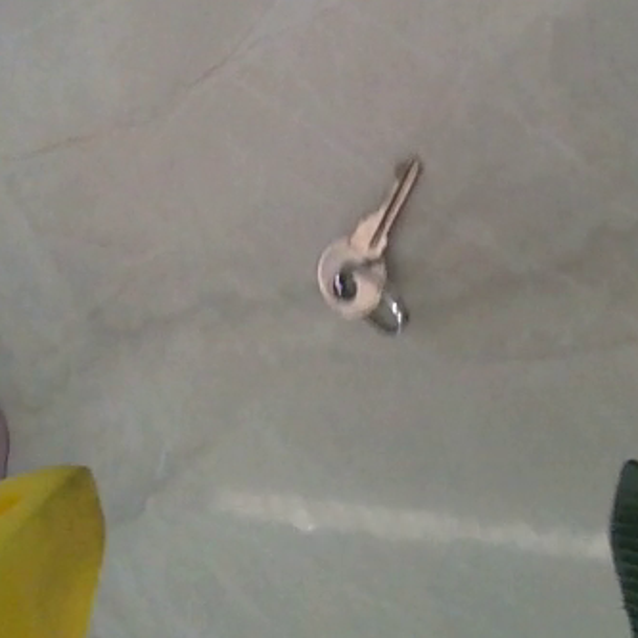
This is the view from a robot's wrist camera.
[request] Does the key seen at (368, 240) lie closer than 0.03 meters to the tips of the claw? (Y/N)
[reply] N
